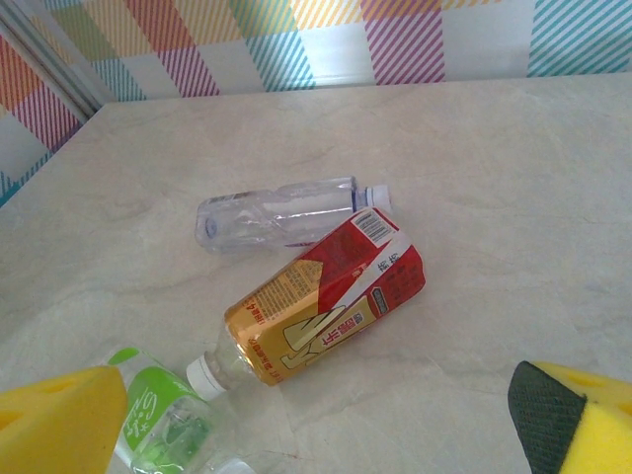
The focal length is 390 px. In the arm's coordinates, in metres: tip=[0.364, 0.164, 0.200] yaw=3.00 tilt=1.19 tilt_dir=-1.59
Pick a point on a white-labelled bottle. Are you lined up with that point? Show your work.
White-labelled bottle: pixel (290, 216)
Going straight down, the gripper lands: below the image
Error right in the image ≈ -0.063 m
Error up in the image ≈ 0.204 m
Image right, in the arm's axes = (cos(yaw), sin(yaw)) = (cos(3.00), sin(3.00)) = (-0.990, 0.141)
Image up, in the arm's axes = (-sin(yaw), cos(yaw)) = (-0.141, -0.990)
Move = error right × image right + error up × image up = -0.063 × (-0.990, 0.141) + 0.204 × (-0.141, -0.990) = (0.034, -0.211) m
New position = tip + move = (0.364, 0.164) + (0.034, -0.211) = (0.398, -0.047) m
Distance to move = √(0.034² + (-0.211)²) = 0.214 m
Lined up (within 0.02 m)? 0.214 ≥ 0.02, so no
